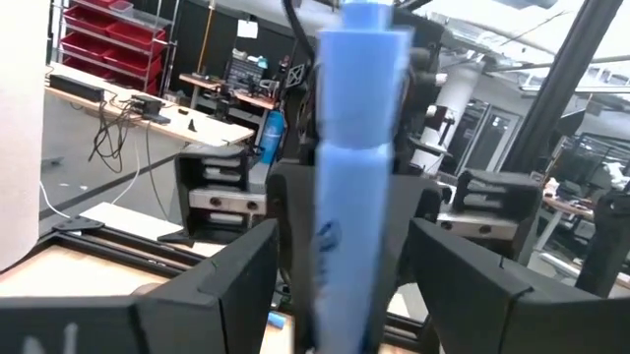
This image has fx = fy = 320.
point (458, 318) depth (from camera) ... 7.7 cm
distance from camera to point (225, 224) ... 18.9 cm
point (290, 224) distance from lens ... 13.9 cm
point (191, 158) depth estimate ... 16.5 cm
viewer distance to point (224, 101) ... 228.4 cm
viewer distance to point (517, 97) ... 453.3 cm
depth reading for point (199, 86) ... 410.5 cm
